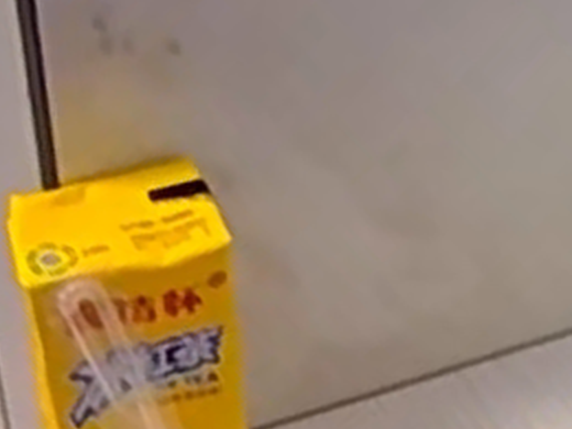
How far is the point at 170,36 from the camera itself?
1.202ft

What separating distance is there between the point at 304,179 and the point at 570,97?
3.46 inches

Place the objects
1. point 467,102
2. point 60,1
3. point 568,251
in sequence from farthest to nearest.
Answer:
1. point 568,251
2. point 467,102
3. point 60,1

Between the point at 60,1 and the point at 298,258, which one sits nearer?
the point at 60,1

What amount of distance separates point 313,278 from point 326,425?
0.232 ft

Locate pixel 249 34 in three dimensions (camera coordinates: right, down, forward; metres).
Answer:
(-0.010, -0.047, 0.376)

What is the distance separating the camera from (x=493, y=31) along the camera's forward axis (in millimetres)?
411

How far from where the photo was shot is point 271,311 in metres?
0.451

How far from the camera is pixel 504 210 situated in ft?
1.517

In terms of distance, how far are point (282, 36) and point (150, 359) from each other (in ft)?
0.305

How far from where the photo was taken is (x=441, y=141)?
1.425 ft

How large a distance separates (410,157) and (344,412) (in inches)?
4.19

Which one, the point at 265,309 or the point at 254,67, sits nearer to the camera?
the point at 254,67

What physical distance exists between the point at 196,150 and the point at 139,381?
2.61 inches

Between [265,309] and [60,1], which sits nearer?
[60,1]

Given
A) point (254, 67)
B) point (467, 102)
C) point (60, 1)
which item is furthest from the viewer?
point (467, 102)

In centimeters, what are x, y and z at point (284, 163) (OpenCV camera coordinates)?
(0.0, -1.5, 41.3)

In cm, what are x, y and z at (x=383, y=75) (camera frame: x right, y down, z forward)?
(2.7, -3.9, 40.6)

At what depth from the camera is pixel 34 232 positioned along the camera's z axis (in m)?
0.362

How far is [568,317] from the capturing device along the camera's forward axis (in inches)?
20.00

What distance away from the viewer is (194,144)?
396 millimetres

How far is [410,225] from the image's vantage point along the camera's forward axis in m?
0.451

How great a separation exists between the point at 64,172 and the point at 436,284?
0.145 m
